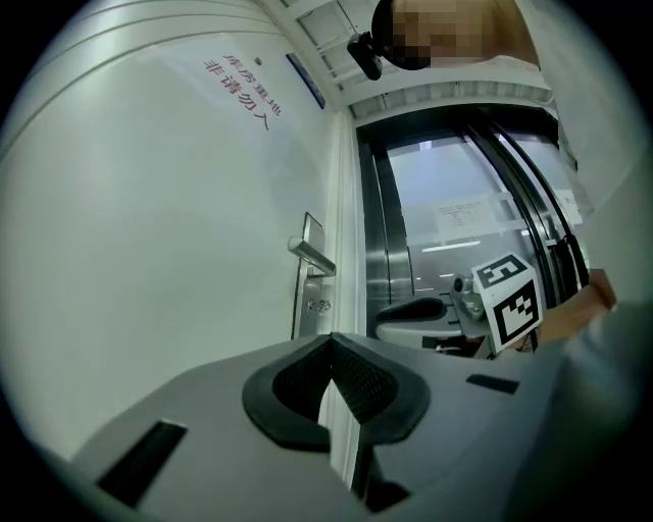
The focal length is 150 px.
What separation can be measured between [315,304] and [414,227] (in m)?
0.678

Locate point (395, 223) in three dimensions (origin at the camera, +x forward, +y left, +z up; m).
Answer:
(0.774, -0.374, 0.191)

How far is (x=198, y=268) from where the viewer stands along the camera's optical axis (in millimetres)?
137

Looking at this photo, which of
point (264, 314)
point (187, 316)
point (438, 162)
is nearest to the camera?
point (187, 316)

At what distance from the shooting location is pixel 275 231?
249 mm

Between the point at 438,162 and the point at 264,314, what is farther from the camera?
the point at 438,162

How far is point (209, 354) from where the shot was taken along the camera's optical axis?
12.8 centimetres

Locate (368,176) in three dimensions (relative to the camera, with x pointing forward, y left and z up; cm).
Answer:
(88.6, -27.2, 52.2)

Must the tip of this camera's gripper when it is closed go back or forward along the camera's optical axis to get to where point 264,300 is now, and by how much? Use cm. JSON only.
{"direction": "forward", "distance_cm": 10.2}

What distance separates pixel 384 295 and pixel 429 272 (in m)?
0.234

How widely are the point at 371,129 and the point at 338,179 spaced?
1.069m

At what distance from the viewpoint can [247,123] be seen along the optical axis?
0.649 feet

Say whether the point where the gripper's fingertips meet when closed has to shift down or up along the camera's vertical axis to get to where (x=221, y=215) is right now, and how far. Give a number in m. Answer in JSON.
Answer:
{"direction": "up", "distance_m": 0.108}

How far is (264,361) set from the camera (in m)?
0.064

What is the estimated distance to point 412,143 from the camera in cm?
90.9

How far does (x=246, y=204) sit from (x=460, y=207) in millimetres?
927

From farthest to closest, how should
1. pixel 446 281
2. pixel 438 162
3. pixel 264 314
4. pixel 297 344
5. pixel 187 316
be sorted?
pixel 438 162 → pixel 446 281 → pixel 264 314 → pixel 187 316 → pixel 297 344

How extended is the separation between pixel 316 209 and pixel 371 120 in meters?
1.334

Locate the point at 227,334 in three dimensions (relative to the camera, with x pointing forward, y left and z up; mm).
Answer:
(152, 116, -89)

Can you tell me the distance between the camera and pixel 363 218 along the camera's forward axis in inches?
27.75

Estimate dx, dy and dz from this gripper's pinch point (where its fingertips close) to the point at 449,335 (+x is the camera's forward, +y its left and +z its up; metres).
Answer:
(0.013, -0.118, -0.026)

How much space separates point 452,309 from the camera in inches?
5.99

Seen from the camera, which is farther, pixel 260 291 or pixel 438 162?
pixel 438 162

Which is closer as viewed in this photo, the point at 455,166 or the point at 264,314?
the point at 264,314

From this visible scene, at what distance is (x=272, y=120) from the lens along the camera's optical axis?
255 mm

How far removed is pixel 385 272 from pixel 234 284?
0.651 m

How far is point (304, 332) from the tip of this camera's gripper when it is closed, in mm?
181
